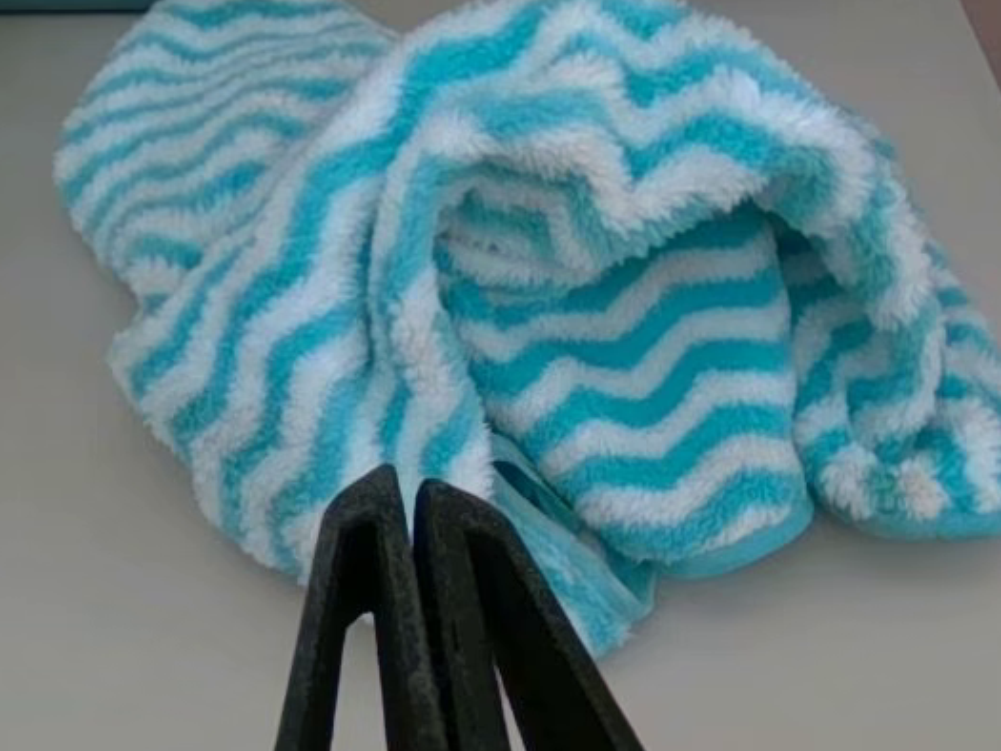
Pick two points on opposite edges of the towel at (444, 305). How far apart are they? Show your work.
Physical size: about 18.3 cm
Edges: (130, 400), (897, 170)
Apparent size = sqrt((897 - 130)^2 + (400 - 170)^2) = 801 px
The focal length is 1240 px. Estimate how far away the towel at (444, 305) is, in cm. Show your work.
Depth = focal length * physical size / apparent size = 1240 * 18.3 / 801 = 28.3 cm
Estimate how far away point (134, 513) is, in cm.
32.7
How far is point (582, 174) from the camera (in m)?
0.25
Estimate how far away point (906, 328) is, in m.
0.28
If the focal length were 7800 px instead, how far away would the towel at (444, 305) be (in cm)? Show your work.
Depth = focal length * physical size / apparent size = 7800 * 18.3 / 801 = 178.2 cm
